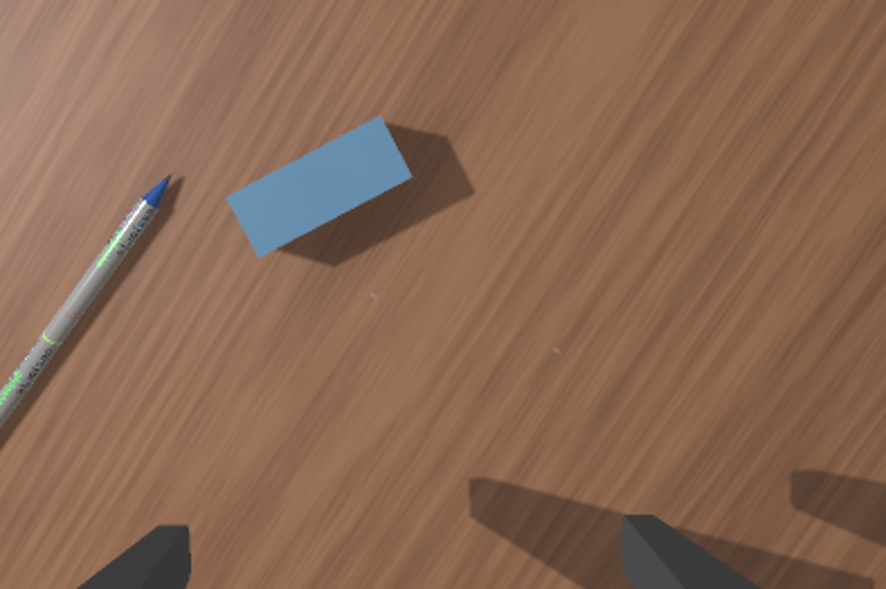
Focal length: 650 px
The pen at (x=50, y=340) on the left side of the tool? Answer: Yes
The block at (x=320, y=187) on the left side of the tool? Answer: Yes
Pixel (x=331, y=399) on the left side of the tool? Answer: Yes
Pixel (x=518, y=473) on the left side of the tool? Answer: No
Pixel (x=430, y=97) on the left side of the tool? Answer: No
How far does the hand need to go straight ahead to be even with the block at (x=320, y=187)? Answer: 5.7 centimetres
